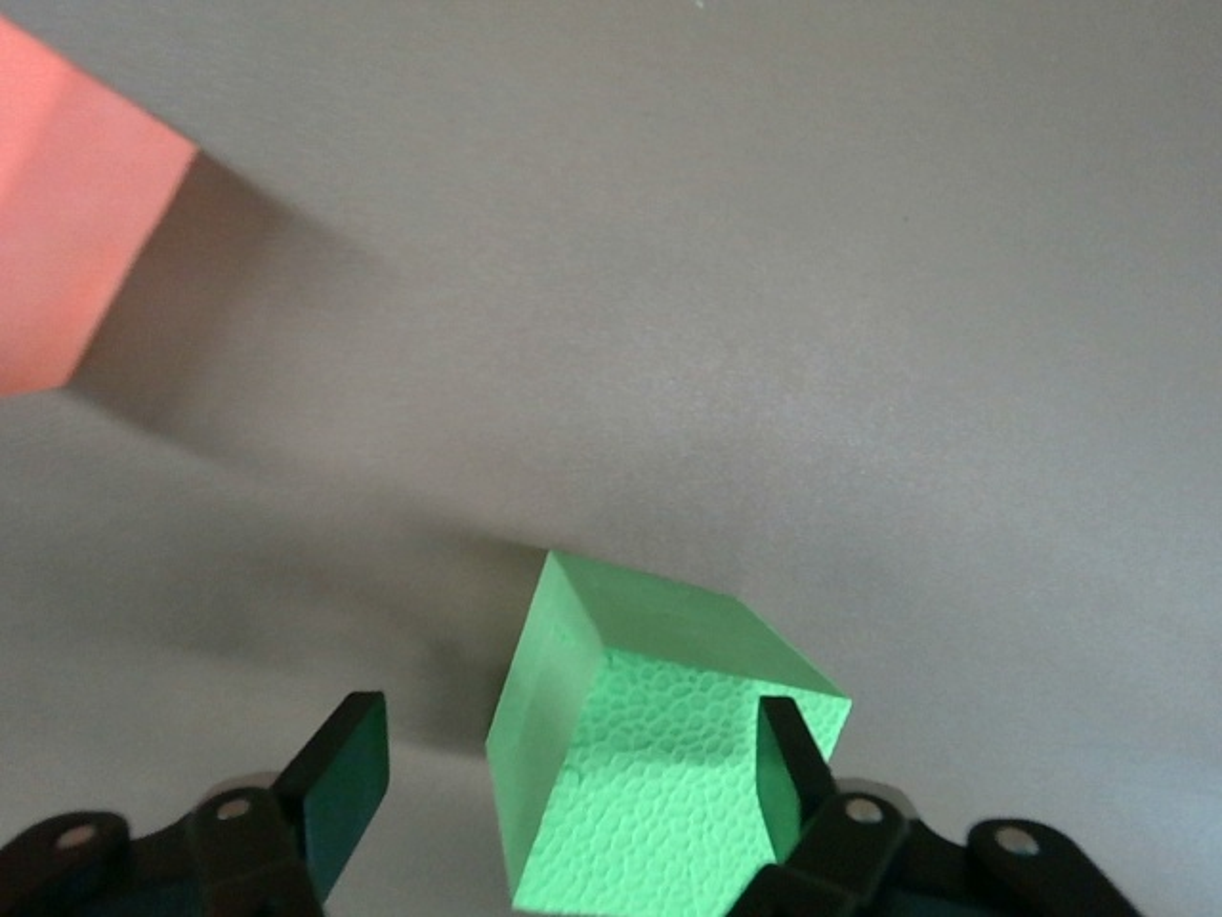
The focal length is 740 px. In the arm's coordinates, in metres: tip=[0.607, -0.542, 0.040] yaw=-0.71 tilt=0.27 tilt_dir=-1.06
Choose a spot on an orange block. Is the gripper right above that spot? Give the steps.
Orange block: pixel (90, 167)
Spot straight below the gripper: (570, 746)
Gap right in the picture: about -0.079 m
Gap up in the picture: about 0.119 m
Picture right, in the arm's axes = (cos(yaw), sin(yaw)) = (cos(-0.71), sin(-0.71)) = (0.758, -0.652)
Picture up, in the arm's axes = (-sin(yaw), cos(yaw)) = (0.652, 0.758)
Move = gap right * picture right + gap up * picture up = -0.079 * (0.758, -0.652) + 0.119 * (0.652, 0.758) = (0.018, 0.142) m
Target = tip + move = (0.607, -0.542) + (0.018, 0.142) = (0.625, -0.400) m
Length of the move = sqrt(0.018^2 + 0.142^2) = 0.143 m
Lined up (within 0.02 m)? 0.143 >= 0.02, so no
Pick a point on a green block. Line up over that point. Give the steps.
Green block: pixel (621, 740)
Spot straight below the gripper: (570, 746)
Gap right in the picture: about 0.007 m
Gap up in the picture: about 0.012 m
Picture right, in the arm's axes = (cos(yaw), sin(yaw)) = (cos(-0.71), sin(-0.71)) = (0.758, -0.652)
Picture up, in the arm's axes = (-sin(yaw), cos(yaw)) = (0.652, 0.758)
Move = gap right * picture right + gap up * picture up = 0.007 * (0.758, -0.652) + 0.012 * (0.652, 0.758) = (0.013, 0.005) m
Target = tip + move = (0.607, -0.542) + (0.013, 0.005) = (0.620, -0.537) m
Length of the move = sqrt(0.013^2 + 0.005^2) = 0.014 m
Lined up before moving (within 0.02 m)? 0.014 < 0.02, so yes
